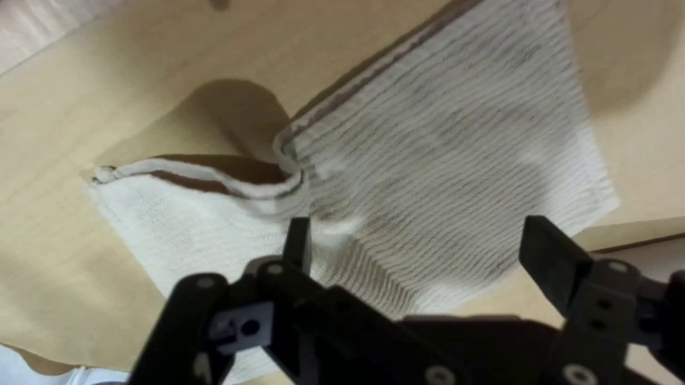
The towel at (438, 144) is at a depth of 10.7 inches.
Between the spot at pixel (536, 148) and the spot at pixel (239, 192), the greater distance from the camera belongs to the spot at pixel (536, 148).
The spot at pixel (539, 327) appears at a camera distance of 3.7 inches.
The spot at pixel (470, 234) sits 12.3 inches from the camera.
